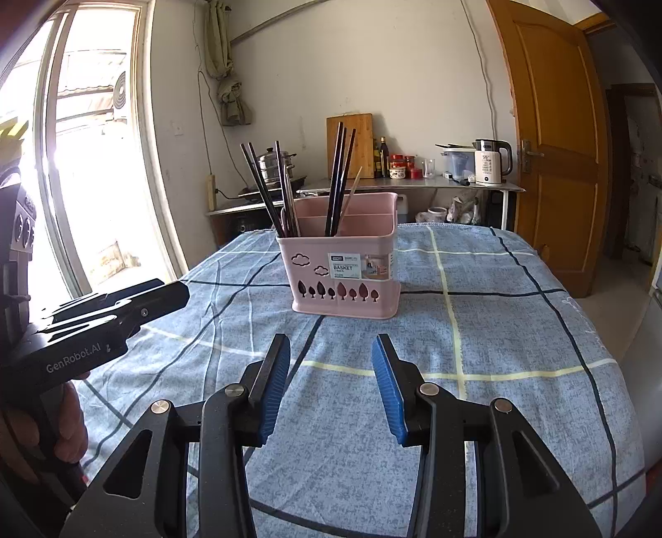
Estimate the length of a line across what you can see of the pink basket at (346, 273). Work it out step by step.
Actual size ≈ 13.8 cm
Edge pixels: (283, 259), (393, 255)
Apparent size = √((393 - 283)² + (259 - 255)²) = 110 px
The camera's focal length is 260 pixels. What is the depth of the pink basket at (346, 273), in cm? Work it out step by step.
Depth = focal length × actual size / apparent size = 260 × 13.8 / 110 = 32.6 cm
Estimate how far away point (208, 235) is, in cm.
149.8
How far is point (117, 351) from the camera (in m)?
0.085
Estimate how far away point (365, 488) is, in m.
0.136
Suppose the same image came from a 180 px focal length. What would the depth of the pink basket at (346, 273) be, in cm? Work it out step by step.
Depth = focal length × actual size / apparent size = 180 × 13.8 / 110 = 22.6 cm
